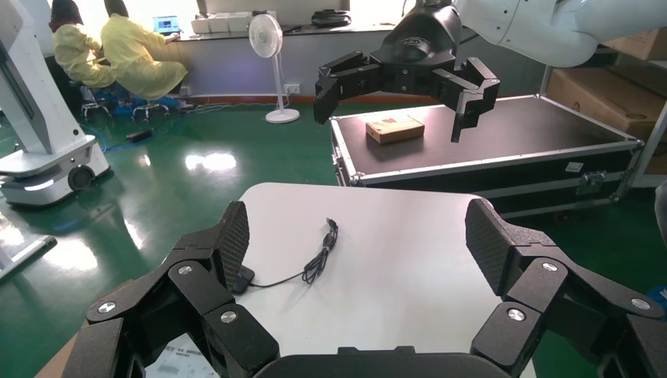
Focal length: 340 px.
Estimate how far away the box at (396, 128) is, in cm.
173.6
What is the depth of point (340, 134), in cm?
174.3
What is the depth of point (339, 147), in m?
1.65
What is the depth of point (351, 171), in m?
1.45
